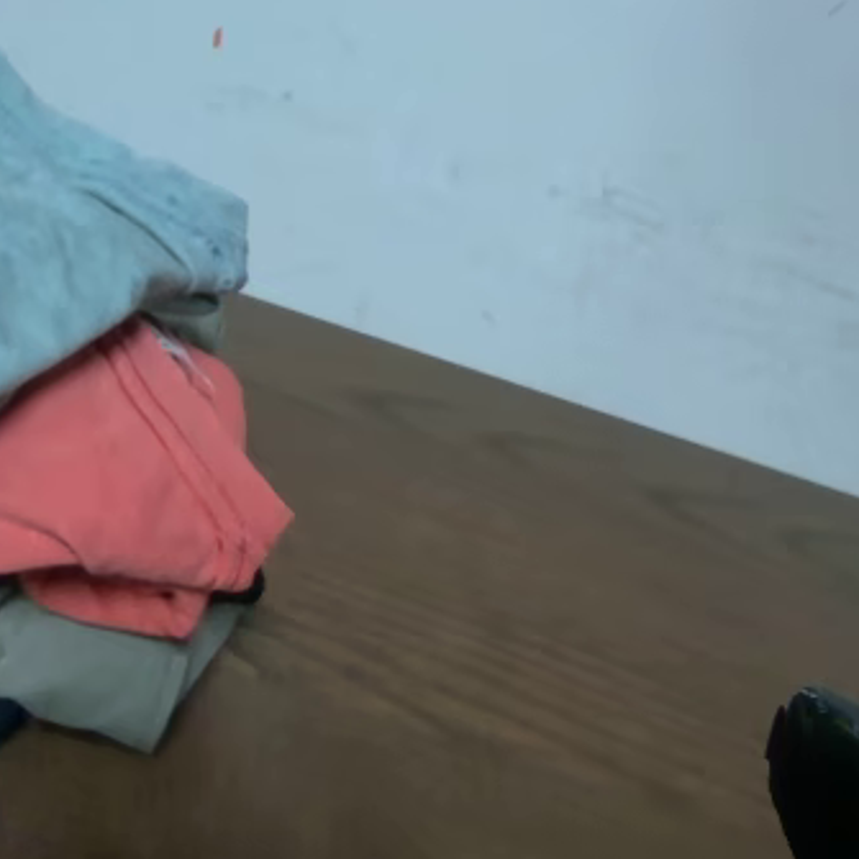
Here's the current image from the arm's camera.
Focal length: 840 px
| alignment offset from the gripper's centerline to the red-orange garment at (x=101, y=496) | Left: 8.0 centimetres / down: 4.7 centimetres. |
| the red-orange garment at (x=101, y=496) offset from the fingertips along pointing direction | 13.7 centimetres. |
